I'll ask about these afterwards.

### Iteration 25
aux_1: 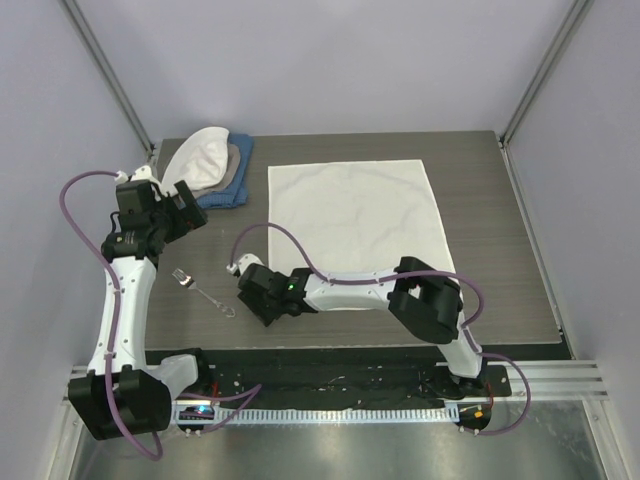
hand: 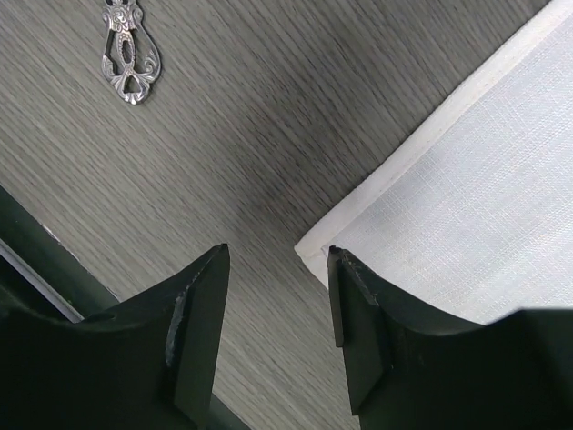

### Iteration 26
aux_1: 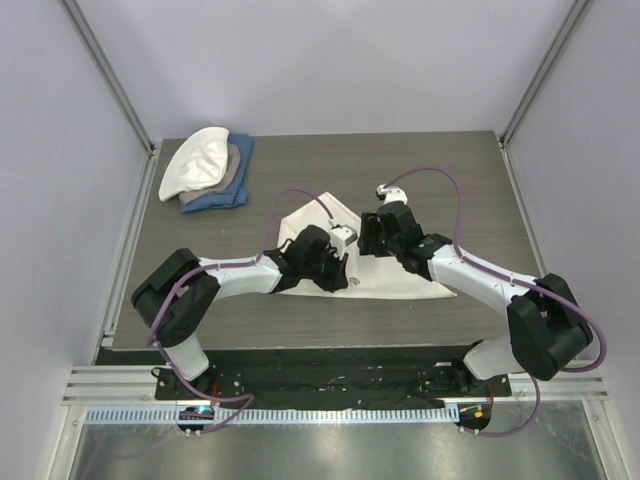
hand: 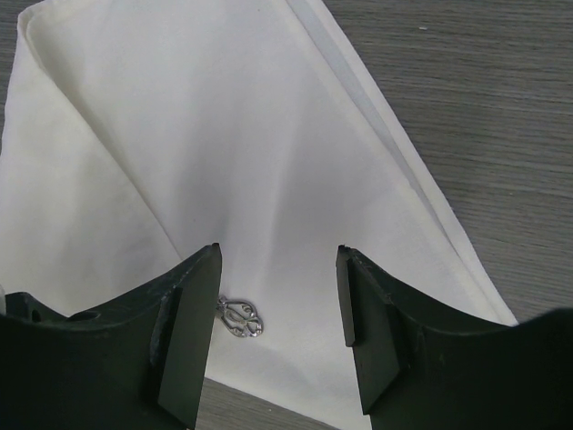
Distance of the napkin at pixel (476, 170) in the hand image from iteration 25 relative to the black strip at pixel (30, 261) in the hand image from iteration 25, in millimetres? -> 225
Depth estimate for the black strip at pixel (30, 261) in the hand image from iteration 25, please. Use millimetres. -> 186
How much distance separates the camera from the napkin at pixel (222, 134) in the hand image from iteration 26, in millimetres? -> 243
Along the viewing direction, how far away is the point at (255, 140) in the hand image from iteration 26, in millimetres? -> 238
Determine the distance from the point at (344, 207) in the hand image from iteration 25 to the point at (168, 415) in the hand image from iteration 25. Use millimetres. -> 110
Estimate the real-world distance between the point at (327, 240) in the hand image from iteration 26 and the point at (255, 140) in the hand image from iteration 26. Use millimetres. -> 82
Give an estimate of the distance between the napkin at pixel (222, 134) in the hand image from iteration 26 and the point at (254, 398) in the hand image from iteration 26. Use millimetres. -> 185
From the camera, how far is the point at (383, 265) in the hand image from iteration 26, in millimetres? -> 222
